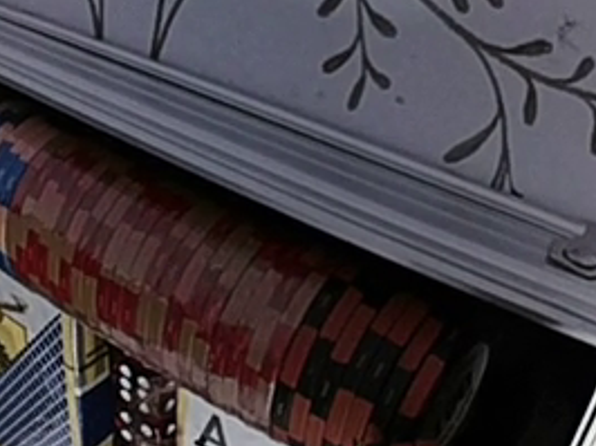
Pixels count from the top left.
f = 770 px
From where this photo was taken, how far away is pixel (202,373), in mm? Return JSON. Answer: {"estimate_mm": 133}
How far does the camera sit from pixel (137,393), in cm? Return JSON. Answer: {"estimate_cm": 18.9}
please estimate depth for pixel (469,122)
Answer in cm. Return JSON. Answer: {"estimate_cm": 13.6}
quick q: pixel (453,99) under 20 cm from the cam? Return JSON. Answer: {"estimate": true}
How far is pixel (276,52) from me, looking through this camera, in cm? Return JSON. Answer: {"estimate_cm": 15.3}
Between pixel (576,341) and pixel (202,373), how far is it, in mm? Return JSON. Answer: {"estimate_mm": 64}
